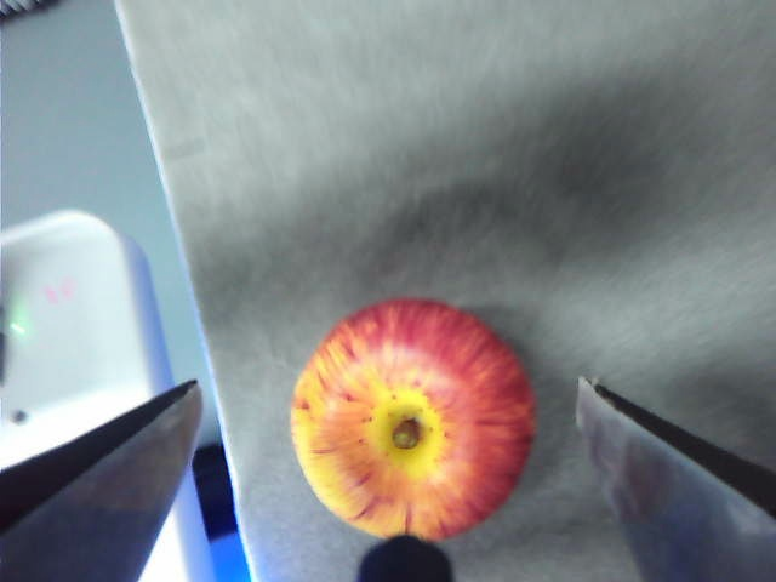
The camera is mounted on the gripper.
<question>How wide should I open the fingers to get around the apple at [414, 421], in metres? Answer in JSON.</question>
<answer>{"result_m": 0.071}</answer>
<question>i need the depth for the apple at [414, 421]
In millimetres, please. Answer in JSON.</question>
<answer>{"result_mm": 155}</answer>
